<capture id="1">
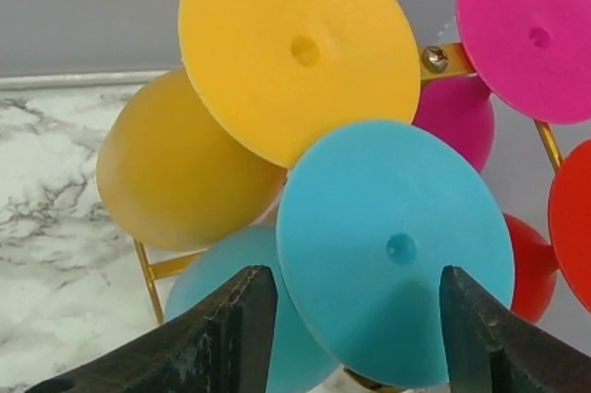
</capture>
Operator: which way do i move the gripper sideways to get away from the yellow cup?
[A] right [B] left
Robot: [A]
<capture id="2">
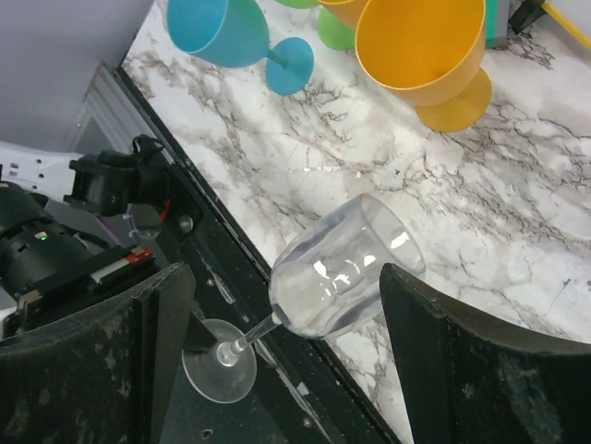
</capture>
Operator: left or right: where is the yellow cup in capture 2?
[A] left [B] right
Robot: [B]
